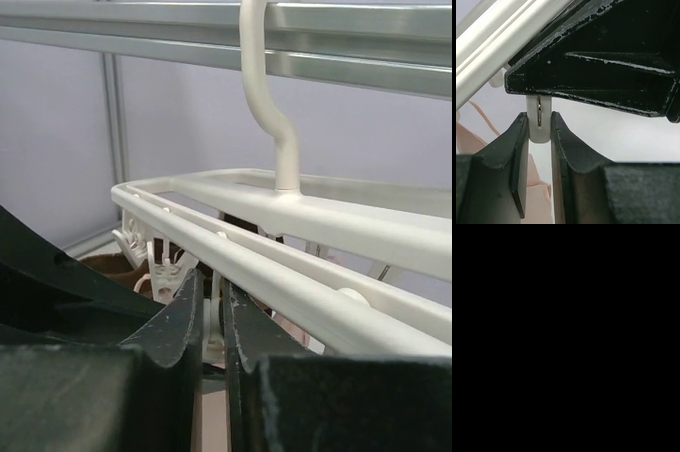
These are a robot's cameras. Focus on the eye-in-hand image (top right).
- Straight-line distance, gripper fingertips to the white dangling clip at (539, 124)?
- 13 mm
